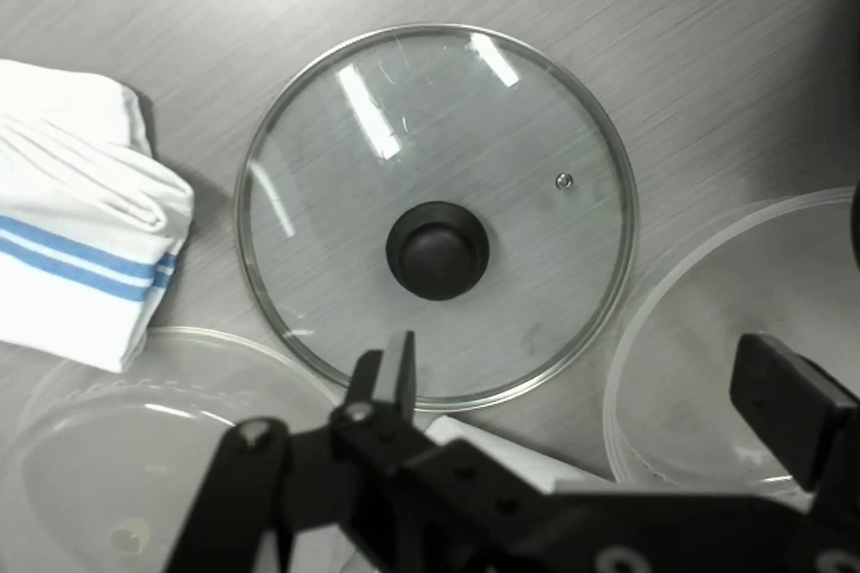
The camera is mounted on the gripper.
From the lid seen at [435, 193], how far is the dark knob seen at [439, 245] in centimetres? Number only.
6.2
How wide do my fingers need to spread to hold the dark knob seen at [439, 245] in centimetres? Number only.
5.6
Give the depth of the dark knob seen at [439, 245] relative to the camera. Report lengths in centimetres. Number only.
31.0
